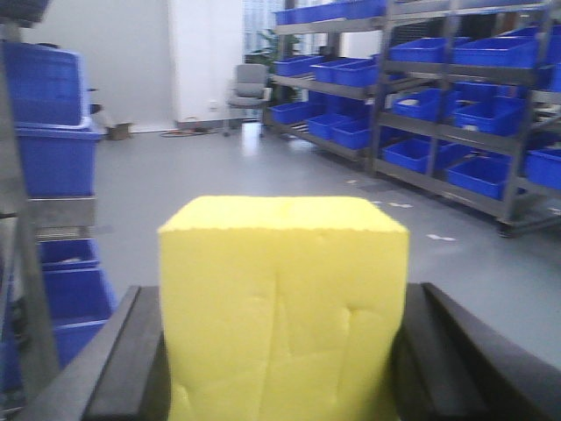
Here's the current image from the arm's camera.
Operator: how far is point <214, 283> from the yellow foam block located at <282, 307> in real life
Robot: About 0.014 meters.
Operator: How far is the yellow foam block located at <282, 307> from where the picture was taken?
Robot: About 0.086 meters.
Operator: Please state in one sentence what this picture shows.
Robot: A yellow block-like object is held between dark gripper fingers in the foreground, with shelves of blue bins standing on a grey floor behind it.
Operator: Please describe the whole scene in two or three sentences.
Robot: The scene is an indoor storage area with a grey floor and metal shelving holding many blue bins, with further blue bins on the left side. In the foreground, a yellow block-like object sits between the dark fingers of a gripper. A chair and white wall panels or partitions are visible in the background.
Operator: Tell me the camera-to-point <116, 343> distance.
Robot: About 0.086 meters.
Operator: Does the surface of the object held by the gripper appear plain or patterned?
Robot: Plain, with no evident pattern.
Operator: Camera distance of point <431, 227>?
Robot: About 2.496 meters.
